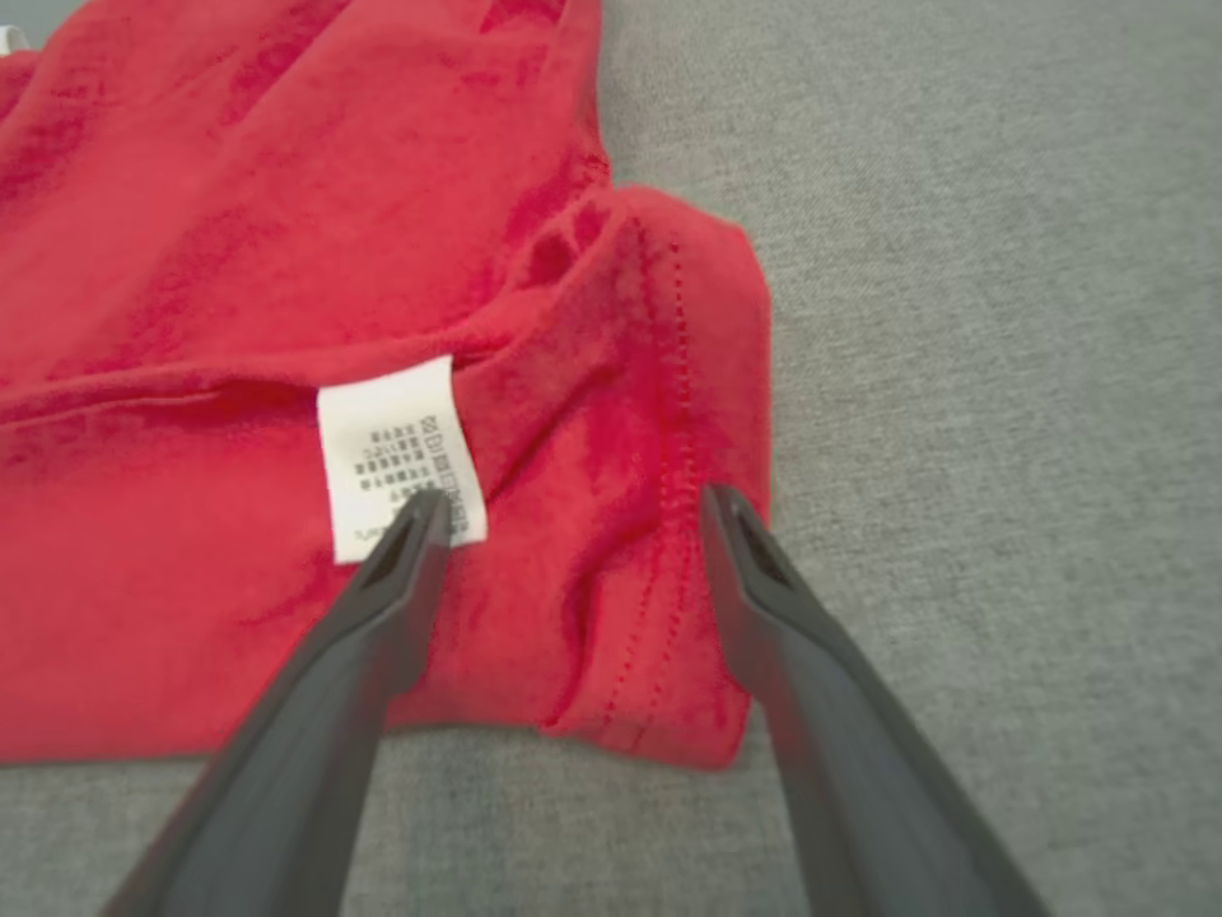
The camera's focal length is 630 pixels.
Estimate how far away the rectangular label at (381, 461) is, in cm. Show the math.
Physical span ~ 2.6 cm
Opposite edges: (326, 471), (467, 448)
Span in pixels = sqrt((467 - 326)**2 + (471 - 448)**2) = 143 px
Depth = focal length * physical span / span in pixels = 630 * 2.6 / 143 = 11.5 cm
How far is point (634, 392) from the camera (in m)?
0.108
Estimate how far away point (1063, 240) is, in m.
0.121
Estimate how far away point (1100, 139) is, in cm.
13.3
